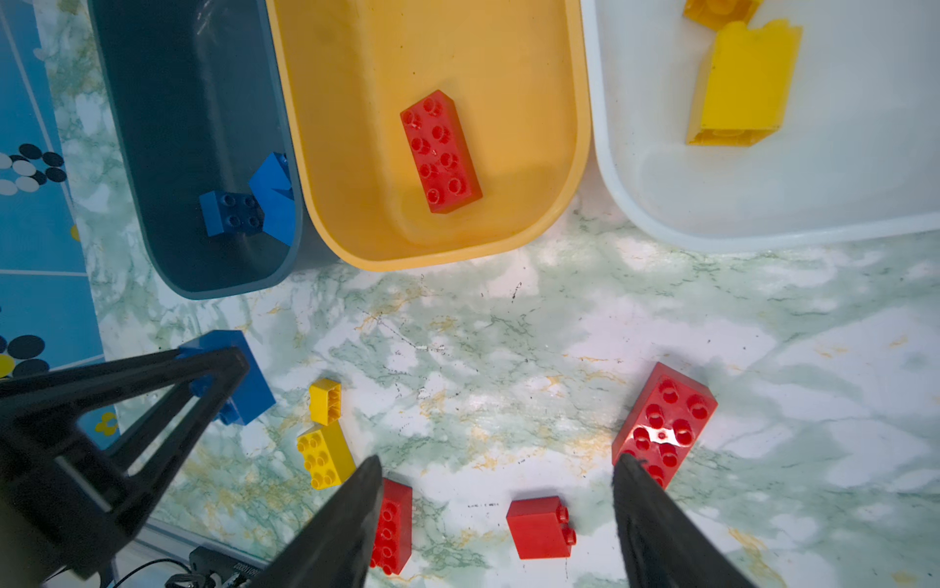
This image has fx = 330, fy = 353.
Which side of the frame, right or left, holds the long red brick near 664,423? right
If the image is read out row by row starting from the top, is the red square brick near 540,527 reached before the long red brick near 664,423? no
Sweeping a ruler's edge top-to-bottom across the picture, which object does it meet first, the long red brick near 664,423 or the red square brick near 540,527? the long red brick
